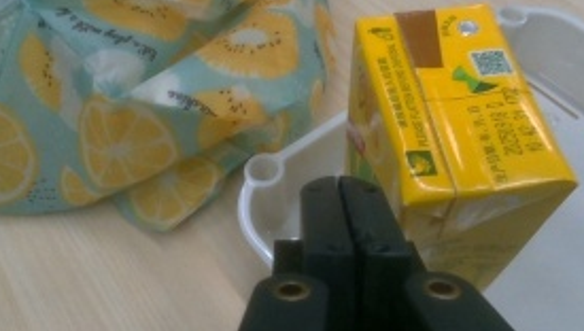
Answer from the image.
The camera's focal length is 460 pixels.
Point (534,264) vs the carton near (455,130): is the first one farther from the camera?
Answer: Yes
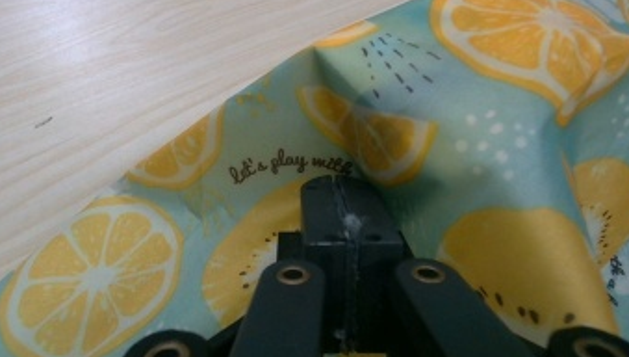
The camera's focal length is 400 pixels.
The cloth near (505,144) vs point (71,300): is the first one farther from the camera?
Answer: No
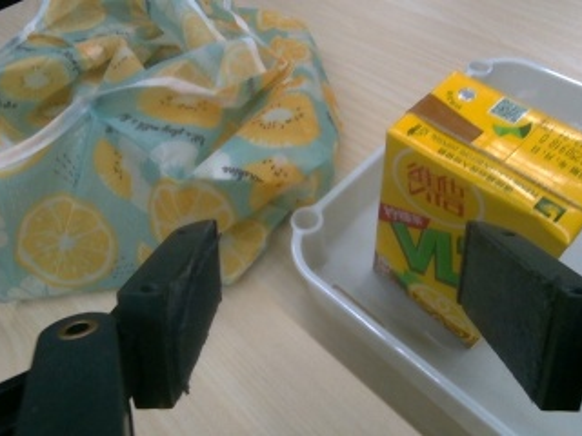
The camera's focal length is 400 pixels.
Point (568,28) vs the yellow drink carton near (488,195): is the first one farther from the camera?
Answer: Yes
